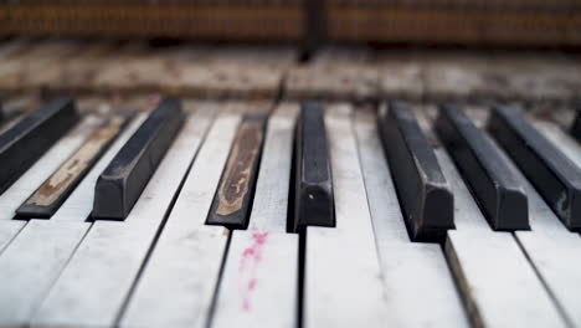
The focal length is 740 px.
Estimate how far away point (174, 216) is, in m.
0.257
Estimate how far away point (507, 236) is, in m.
0.248
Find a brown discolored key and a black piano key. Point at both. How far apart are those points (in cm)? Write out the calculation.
Brown discolored key: at (240, 175), depth ≈ 28.2 cm
Black piano key: at (416, 174), depth ≈ 25.9 cm
Gap across the image ≈ 6.3 cm
Depth gap = 28.2 - 25.9 = 2.3 cm
Distance = √(gap across the image² + depth gap²) = √(6.3² + 2.3²) = 6.7 cm
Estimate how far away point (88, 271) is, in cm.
23.0
